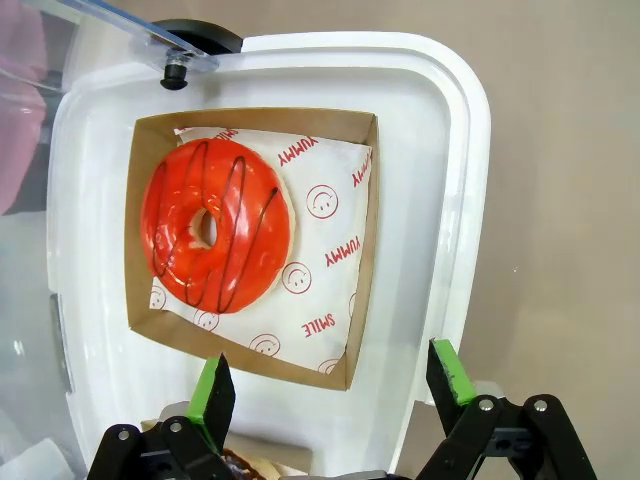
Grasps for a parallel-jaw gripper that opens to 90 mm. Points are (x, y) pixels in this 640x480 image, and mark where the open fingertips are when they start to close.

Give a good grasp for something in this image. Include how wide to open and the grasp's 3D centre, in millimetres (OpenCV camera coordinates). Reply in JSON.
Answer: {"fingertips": [[200, 360], [201, 306]], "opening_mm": 37, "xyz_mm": [-74, 56, 214]}

